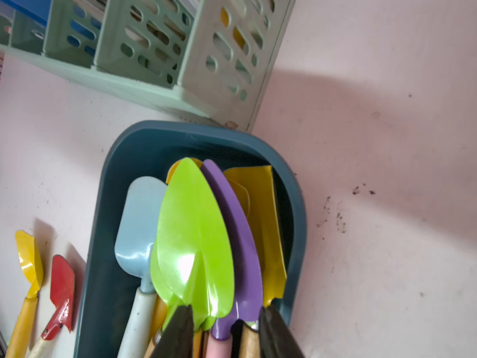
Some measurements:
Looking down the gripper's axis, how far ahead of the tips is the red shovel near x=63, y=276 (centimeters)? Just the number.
16
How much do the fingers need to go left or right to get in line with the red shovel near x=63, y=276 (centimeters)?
left 23
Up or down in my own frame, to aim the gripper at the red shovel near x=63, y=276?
down
